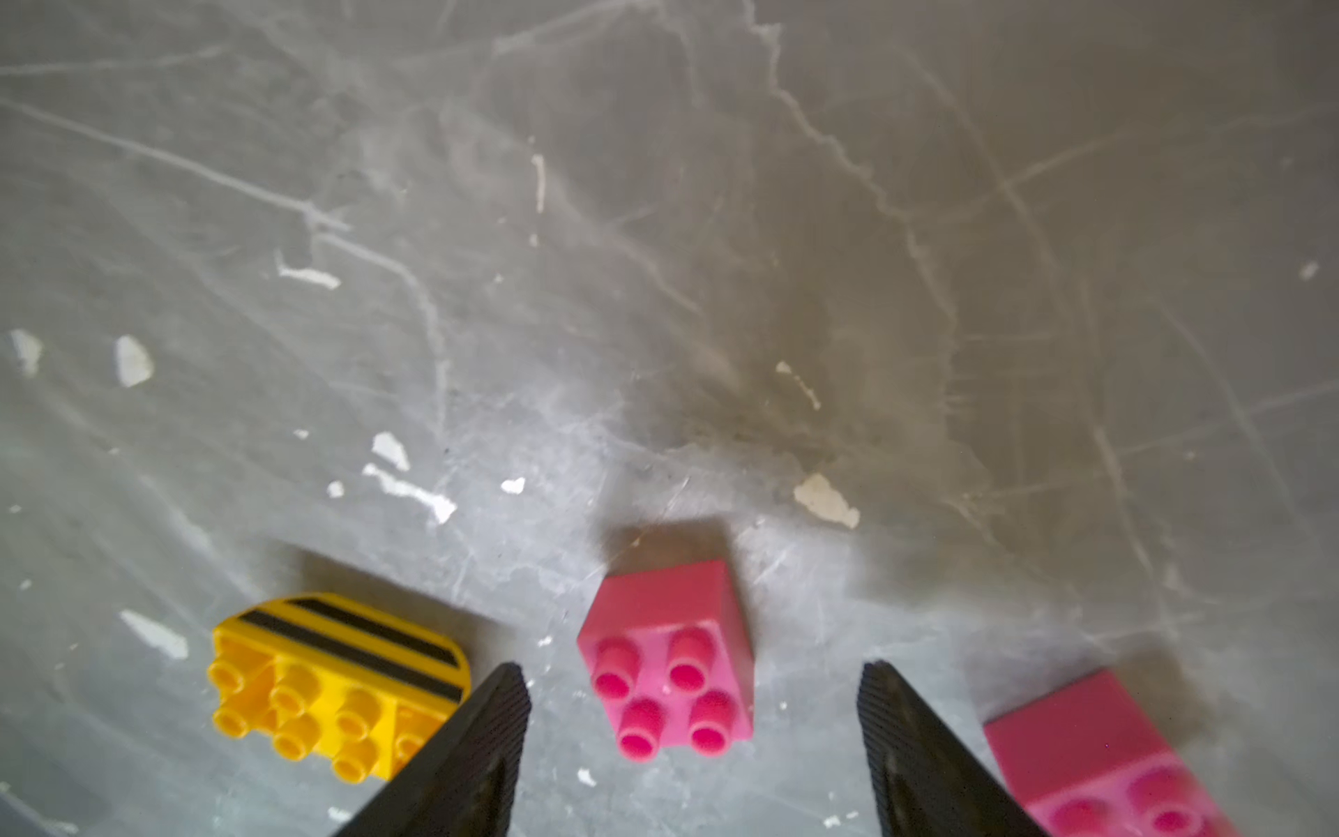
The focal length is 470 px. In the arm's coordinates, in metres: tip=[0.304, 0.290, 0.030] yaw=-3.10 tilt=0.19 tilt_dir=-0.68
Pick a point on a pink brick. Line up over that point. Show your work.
Pink brick: pixel (667, 681)
Going straight down, the gripper lands at: (688, 689)
Error right in the picture ≈ -0.004 m
Error up in the picture ≈ 0.002 m
Picture right, in the arm's axes = (cos(yaw), sin(yaw)) = (cos(-3.10), sin(-3.10)) = (-0.999, -0.042)
Picture up, in the arm's axes = (-sin(yaw), cos(yaw)) = (0.042, -0.999)
Move = error right × picture right + error up × picture up = -0.004 × (-0.999, -0.042) + 0.002 × (0.042, -0.999) = (0.004, -0.002) m
Goal = tip + move = (0.304, 0.290) + (0.004, -0.002) = (0.308, 0.288) m
Length of the move = √(0.004² + (-0.002)²) = 0.004 m
Already lined up (within 0.02 m)? 0.004 < 0.02, so yes
